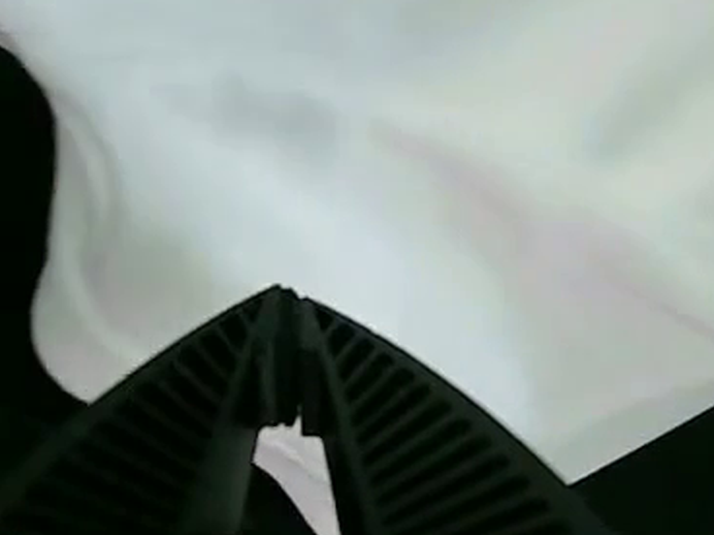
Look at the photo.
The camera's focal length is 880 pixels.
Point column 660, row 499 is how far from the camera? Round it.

about 21 centimetres

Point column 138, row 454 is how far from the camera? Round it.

about 10 centimetres

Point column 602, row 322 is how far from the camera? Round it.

about 19 centimetres

